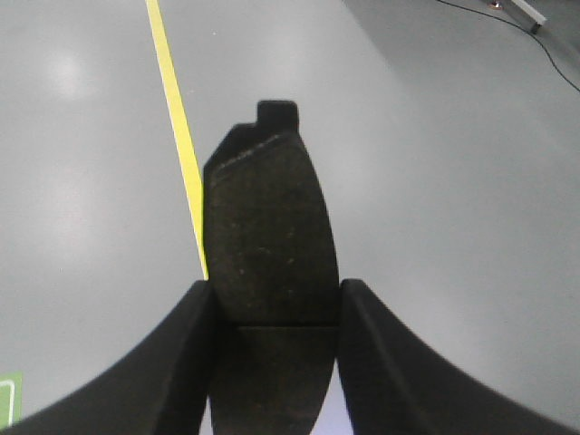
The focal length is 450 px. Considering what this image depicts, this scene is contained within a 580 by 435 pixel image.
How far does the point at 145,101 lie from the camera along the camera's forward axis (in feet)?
5.628

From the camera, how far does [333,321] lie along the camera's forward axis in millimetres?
123

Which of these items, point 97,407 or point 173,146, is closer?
point 97,407

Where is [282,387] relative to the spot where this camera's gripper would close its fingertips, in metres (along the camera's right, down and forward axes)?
(0.000, 0.023, 0.006)

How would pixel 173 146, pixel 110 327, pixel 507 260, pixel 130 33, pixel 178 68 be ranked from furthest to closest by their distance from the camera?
pixel 130 33 > pixel 178 68 > pixel 173 146 > pixel 507 260 > pixel 110 327

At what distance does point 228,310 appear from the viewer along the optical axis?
0.120 meters

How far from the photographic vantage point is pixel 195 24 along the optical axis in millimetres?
2127

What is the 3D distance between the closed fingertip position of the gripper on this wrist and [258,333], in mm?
10

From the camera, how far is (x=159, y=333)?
0.287ft

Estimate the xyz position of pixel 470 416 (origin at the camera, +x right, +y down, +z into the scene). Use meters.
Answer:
(0.026, 0.030, 0.062)

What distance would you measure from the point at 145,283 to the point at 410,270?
0.752m

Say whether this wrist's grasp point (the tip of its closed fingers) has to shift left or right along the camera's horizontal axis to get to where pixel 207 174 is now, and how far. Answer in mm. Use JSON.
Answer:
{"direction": "left", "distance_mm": 19}

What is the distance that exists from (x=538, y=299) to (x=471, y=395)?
143.5cm

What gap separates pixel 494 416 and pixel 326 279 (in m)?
0.061

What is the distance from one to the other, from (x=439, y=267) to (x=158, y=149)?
991 millimetres

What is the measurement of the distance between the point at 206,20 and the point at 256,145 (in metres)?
2.238

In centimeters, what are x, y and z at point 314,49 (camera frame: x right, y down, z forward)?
(16.2, -69.4, 207.6)

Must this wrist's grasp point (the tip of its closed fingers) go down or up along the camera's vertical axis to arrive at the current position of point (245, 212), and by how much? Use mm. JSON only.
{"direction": "up", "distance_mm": 27}

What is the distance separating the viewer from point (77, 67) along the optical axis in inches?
72.14

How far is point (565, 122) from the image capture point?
1870mm

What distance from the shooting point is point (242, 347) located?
0.124m

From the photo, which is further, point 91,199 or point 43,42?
point 43,42

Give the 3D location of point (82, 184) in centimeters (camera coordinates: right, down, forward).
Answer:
(-62.4, -4.6, 141.7)

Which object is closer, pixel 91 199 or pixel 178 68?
pixel 91 199

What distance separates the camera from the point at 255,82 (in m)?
1.858

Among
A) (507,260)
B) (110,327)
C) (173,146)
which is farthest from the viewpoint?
(173,146)

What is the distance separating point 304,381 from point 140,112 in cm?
166.6
